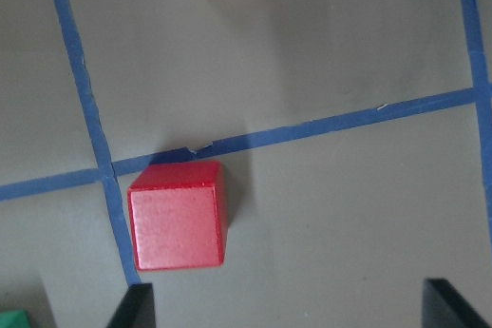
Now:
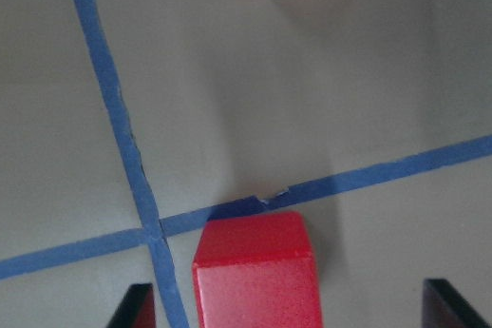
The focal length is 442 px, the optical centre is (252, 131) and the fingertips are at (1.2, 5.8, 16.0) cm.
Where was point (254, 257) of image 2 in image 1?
[173, 184]
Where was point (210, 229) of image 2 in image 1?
[149, 170]
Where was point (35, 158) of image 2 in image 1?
[16, 109]
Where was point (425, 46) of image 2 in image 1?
[320, 38]
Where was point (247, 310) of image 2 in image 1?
[166, 225]
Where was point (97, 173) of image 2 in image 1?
[64, 124]
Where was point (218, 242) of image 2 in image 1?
[151, 176]
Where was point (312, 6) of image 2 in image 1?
[234, 1]
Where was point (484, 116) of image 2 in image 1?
[363, 94]
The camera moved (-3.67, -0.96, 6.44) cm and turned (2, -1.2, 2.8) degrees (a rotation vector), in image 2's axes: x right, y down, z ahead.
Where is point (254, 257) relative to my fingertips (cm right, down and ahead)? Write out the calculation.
Match in image 1: (173, 184)
Lens distortion: small
With the camera's turn undone = (173, 184) rotated by (-2, 1.2, -2.8) degrees = (185, 203)
Parallax in x = 185 − 254 = -69 px
Pixels from centre = 185 − 252 = -67 px
Depth = (focal length × move right − pixels from centre × move ahead) / parallax = (442 × (-3.67) − (-67) × 6.44) / (-69) = (-1622.14 − (-431.48)) / (-69) = -1190.66 / (-69) = 17.3 cm
Right of the camera = (x − centre x) × depth / focal length = (254 − 252) × 17.3 / 442 = 0.1 cm
Down from the camera = (y − centre y) × depth / focal length = (257 − 131) × 17.3 / 442 = 4.9 cm
Offset = (right, down, depth) − fingertips = (0.1, 4.9, 17.3) − (1.2, 5.8, 16.0) = (-1.1, -0.9, 1.3) cm
If I closed now, would that point be between the fingertips? maybe
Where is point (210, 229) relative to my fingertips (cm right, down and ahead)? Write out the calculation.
Match in image 1: (149, 170)
Lens distortion: small
With the camera's turn undone = (149, 170) rotated by (-2, 1.2, -2.8) degrees = (161, 190)
Parallax in x = 161 − 210 = -49 px
Pixels from centre = 161 − 252 = -91 px
Depth = (focal length × move right − pixels from centre × move ahead) / parallax = (442 × (-3.67) − (-91) × 6.44) / (-49) = (-1622.14 − (-586.04)) / (-49) = -1036.1 / (-49) = 21.1 cm
Right of the camera = (x − centre x) × depth / focal length = (210 − 252) × 21.1 / 442 = -2.0 cm
Down from the camera = (y − centre y) × depth / focal length = (229 − 131) × 21.1 / 442 = 4.7 cm
Offset = (right, down, depth) − fingertips = (-2.0, 4.7, 21.1) − (1.2, 5.8, 16.0) = (-3.2, -1.1, 5.1) cm
If I closed now, would that point be between the fingertips? no
